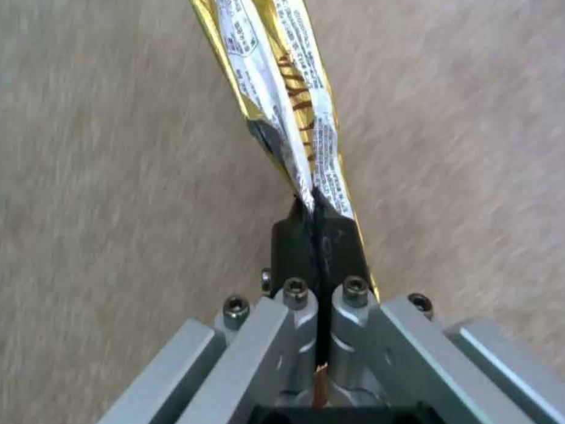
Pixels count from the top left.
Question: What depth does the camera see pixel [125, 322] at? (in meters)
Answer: It's 0.171 meters away.

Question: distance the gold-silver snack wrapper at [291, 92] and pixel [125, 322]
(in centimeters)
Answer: My estimate is 13.7 centimeters.

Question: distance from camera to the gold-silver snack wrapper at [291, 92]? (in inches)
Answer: Somewhere near 4.8 inches.

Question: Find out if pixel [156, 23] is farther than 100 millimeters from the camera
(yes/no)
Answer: yes

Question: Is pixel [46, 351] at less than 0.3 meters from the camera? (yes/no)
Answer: yes

